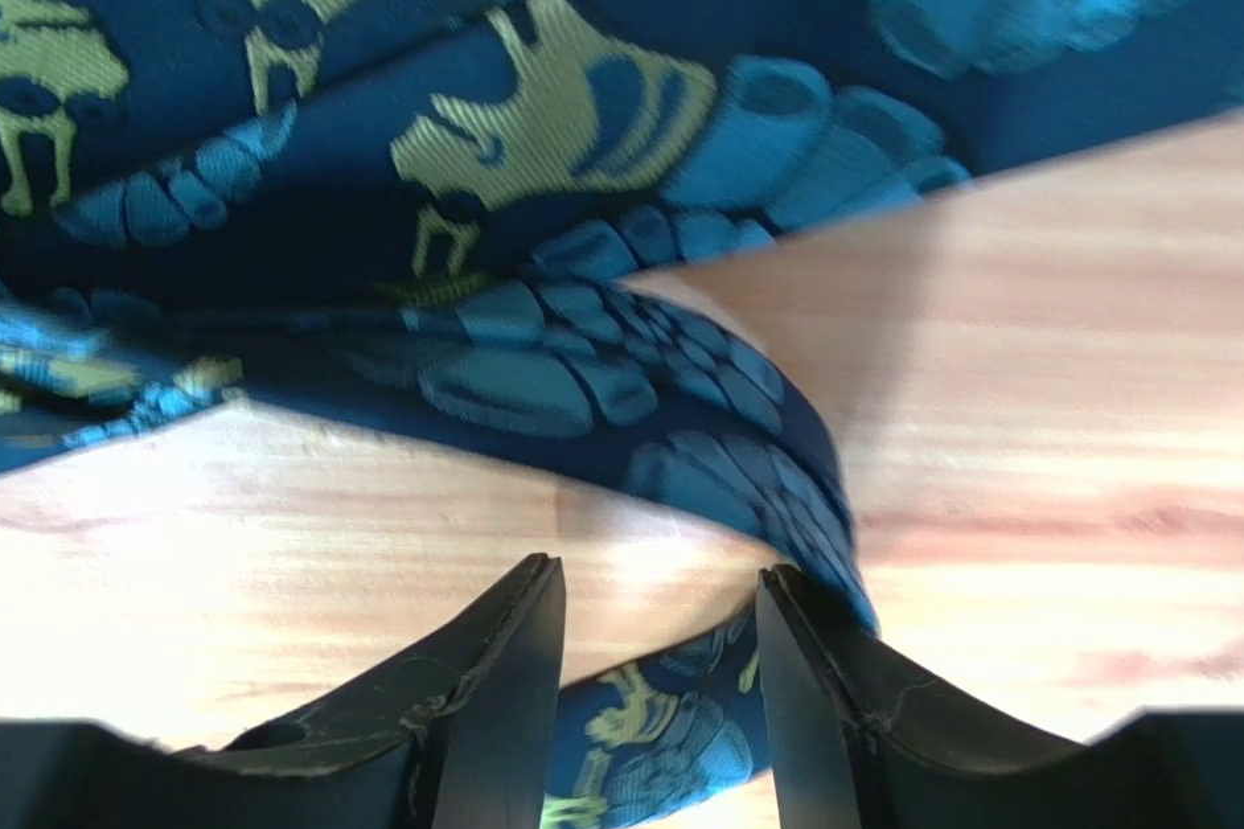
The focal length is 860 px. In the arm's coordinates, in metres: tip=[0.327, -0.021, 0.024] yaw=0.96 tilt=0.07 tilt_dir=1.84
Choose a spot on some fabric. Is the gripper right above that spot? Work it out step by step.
Fabric: at (191, 202)
Spot straight below the gripper: (654, 532)
Gap right in the image ≈ -0.054 m
Gap up in the image ≈ 0.071 m
Image right, in the arm's axes = (cos(yaw), sin(yaw)) = (cos(0.96), sin(0.96)) = (0.574, 0.819)
Image up, in the arm's axes = (-sin(yaw), cos(yaw)) = (-0.819, 0.574)
Move = gap right * image right + gap up * image up = -0.054 * (0.574, 0.819) + 0.071 * (-0.819, 0.574) = (-0.089, -0.003) m
Goal = tip + move = (0.327, -0.021) + (-0.089, -0.003) = (0.238, -0.024) m
Distance to move = sqrt((-0.089)^2 + (-0.003)^2) = 0.089 m
Lined up (within 0.02 m)? 0.089 >= 0.02, so no
